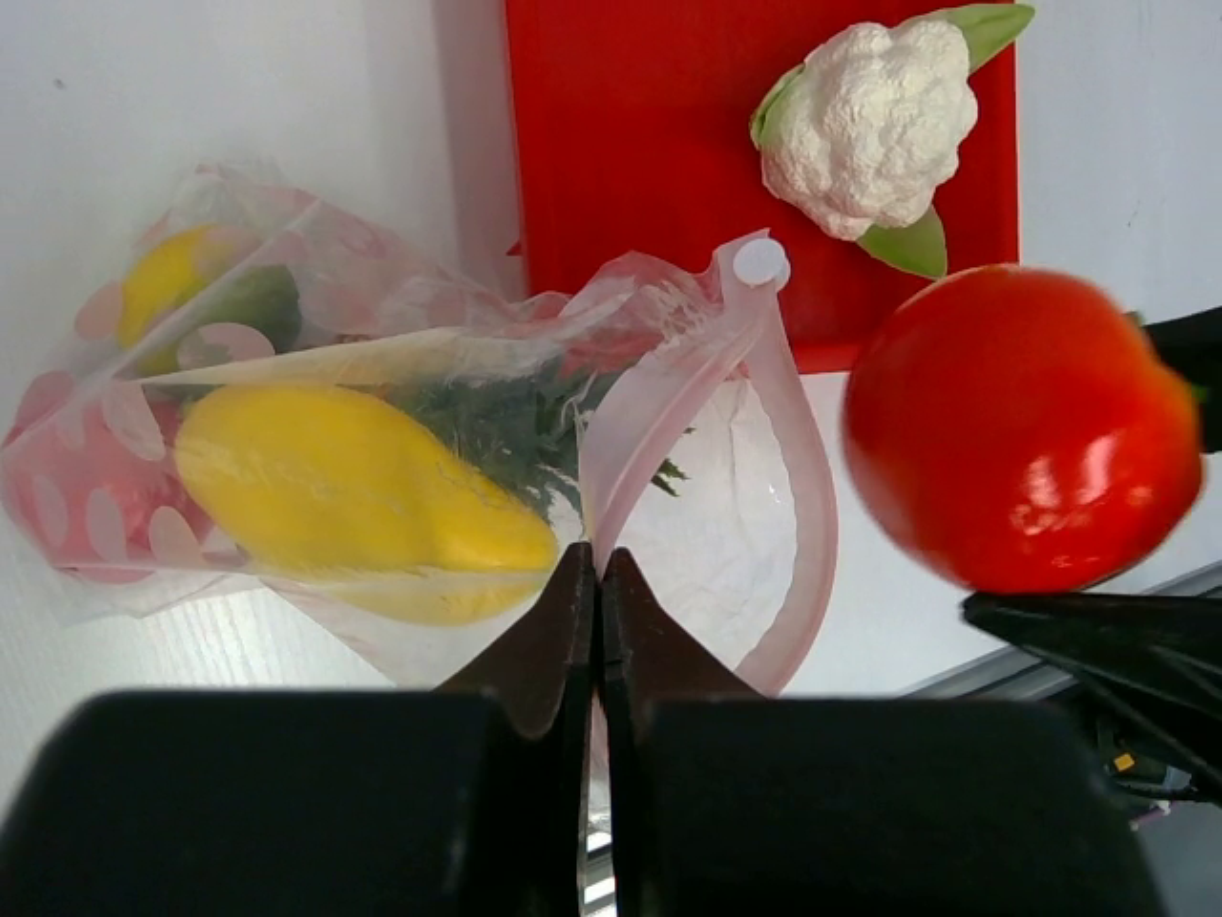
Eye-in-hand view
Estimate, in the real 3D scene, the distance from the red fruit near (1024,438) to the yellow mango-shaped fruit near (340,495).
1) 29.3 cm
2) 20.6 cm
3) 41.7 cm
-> 2
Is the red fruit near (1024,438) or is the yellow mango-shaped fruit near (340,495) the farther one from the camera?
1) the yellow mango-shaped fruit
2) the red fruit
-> 1
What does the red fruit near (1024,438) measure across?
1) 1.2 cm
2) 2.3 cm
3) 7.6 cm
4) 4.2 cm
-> 3
